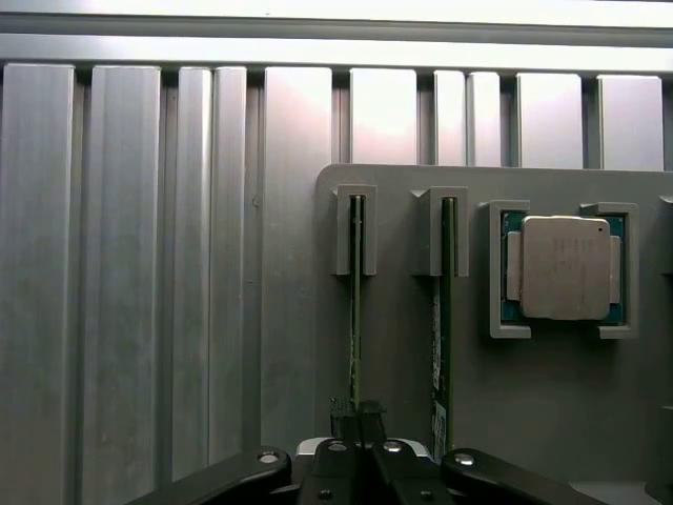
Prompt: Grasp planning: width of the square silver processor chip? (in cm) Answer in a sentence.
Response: The real-world width of the square silver processor chip is close to 3.8 cm.

